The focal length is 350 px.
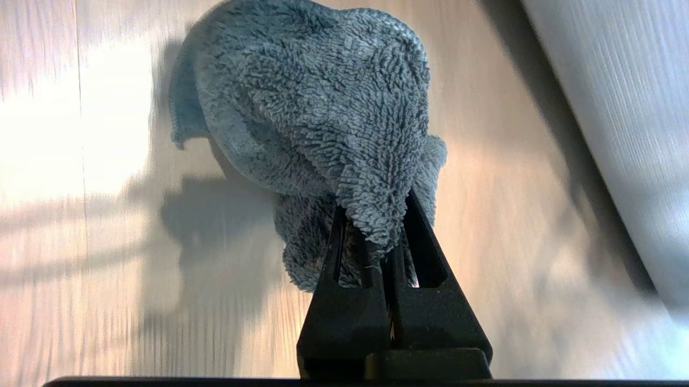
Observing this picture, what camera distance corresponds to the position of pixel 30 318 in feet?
0.72

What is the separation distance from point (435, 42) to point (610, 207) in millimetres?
309

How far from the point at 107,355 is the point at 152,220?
0.11 m

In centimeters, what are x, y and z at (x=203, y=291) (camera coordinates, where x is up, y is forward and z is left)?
(-6.8, 25.6, 10.5)

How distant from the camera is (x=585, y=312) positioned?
446 millimetres

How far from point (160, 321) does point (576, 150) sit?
16.27 inches

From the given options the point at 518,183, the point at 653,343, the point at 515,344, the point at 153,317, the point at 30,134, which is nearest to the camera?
the point at 30,134

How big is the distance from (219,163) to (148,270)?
0.09 metres

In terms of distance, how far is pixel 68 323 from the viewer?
0.23m

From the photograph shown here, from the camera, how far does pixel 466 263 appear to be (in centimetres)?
34.9

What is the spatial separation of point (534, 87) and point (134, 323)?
14.86 inches

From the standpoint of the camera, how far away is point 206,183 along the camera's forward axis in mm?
234

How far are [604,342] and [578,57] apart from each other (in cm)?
40.4

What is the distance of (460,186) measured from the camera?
31.8 cm

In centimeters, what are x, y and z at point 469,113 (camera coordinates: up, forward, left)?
(7.3, 29.7, -10.5)

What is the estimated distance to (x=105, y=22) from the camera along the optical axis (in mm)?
189

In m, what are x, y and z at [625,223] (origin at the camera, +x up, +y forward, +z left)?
(-0.029, 0.415, -0.336)

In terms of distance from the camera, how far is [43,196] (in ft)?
0.67

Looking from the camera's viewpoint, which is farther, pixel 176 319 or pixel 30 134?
pixel 176 319

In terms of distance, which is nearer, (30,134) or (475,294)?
(30,134)

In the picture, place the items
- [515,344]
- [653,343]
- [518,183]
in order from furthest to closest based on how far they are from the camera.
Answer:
[653,343], [515,344], [518,183]

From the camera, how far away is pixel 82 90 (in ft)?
0.64

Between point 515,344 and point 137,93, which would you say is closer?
point 137,93
